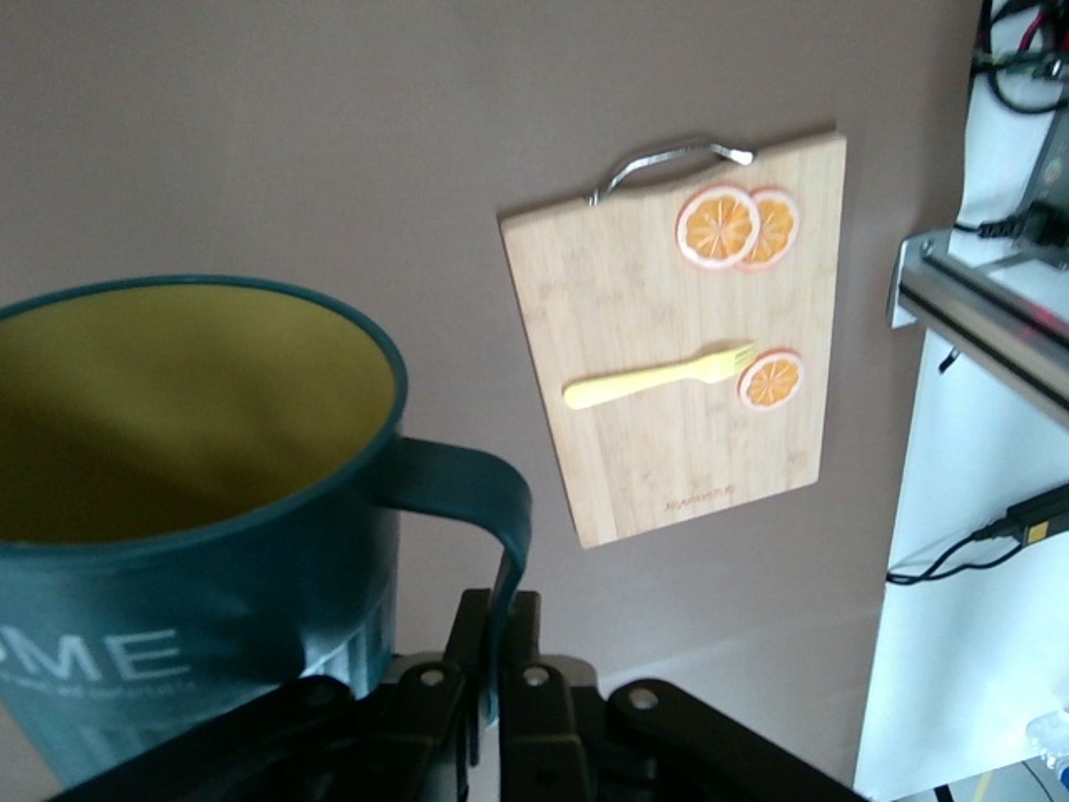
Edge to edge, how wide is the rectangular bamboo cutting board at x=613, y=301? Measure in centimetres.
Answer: ~24cm.
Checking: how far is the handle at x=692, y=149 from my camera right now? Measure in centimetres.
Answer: ~42cm.
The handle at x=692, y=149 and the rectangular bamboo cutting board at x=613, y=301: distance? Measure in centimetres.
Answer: ~11cm.
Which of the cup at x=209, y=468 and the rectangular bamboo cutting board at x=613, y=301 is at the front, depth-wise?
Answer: The cup.
